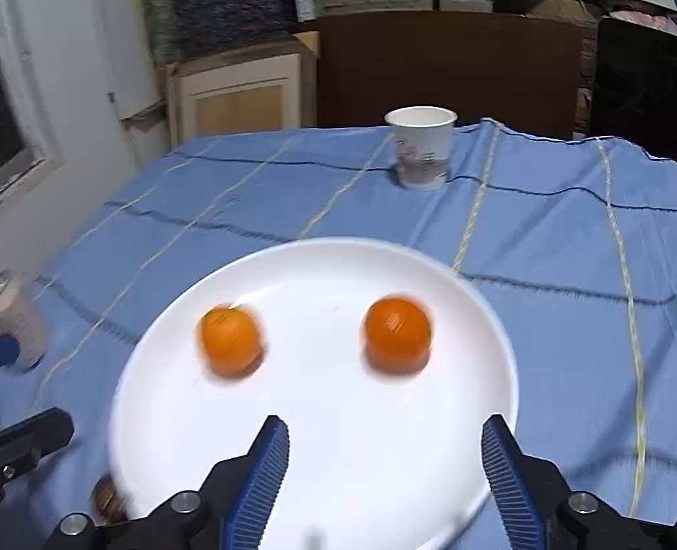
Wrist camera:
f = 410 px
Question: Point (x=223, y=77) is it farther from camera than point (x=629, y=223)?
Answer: yep

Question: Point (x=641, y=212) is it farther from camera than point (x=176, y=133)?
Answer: nope

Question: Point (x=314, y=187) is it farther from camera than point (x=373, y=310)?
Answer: yep

